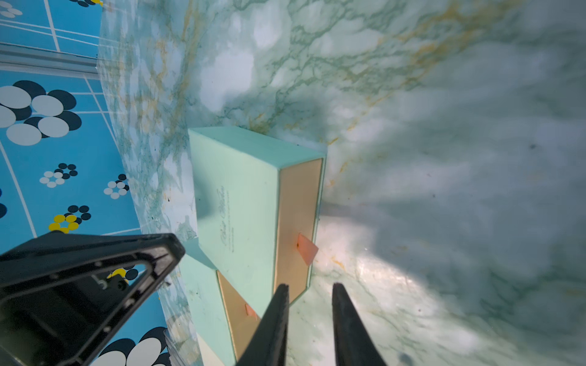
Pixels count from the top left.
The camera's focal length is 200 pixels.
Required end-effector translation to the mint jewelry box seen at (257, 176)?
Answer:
Roughly 23 millimeters to the left, 46 millimeters up and 25 millimeters forward.
